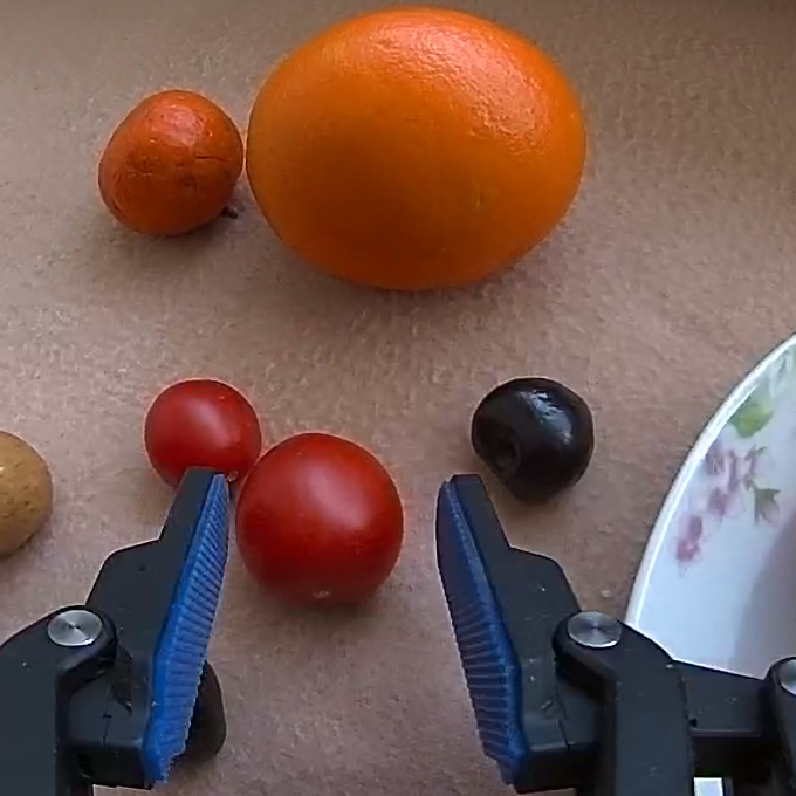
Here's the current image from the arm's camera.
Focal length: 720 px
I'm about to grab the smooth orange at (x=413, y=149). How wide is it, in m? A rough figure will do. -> 0.07 m, roughly.
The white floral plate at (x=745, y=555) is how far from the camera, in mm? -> Approximately 108 mm.
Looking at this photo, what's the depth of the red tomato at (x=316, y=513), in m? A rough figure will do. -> Around 0.12 m.
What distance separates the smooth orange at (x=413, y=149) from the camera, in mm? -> The camera is 138 mm from the smooth orange at (x=413, y=149).
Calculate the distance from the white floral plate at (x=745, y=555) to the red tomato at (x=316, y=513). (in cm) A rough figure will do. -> 8 cm
